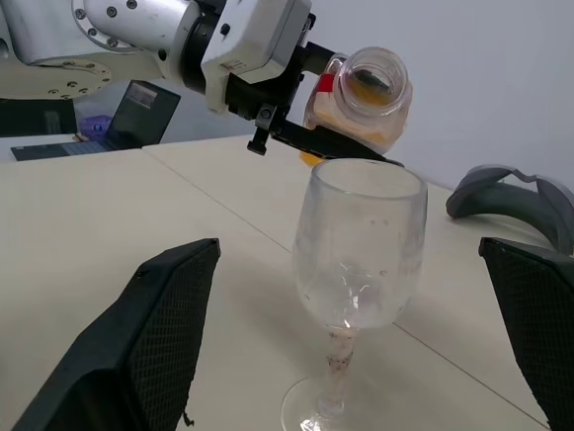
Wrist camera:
Hey, how wide's the bottle at (361, 99) in cm? 5.2 centimeters
